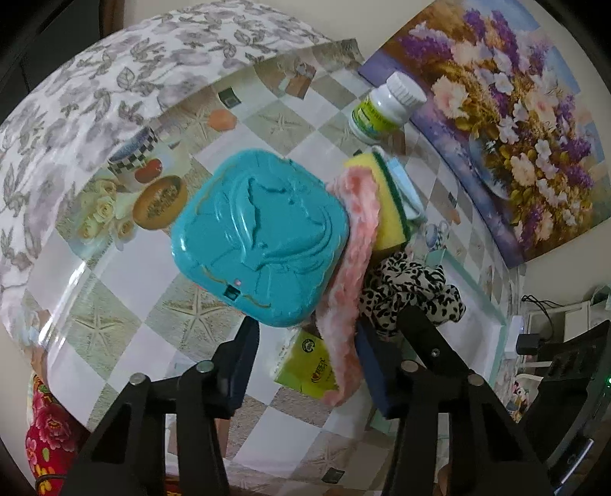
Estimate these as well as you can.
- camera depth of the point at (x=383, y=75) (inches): 12
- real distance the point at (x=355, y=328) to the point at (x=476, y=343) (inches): 14
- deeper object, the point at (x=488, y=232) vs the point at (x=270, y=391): point at (x=488, y=232)
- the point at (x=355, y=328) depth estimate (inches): 5
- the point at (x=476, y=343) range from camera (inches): 12
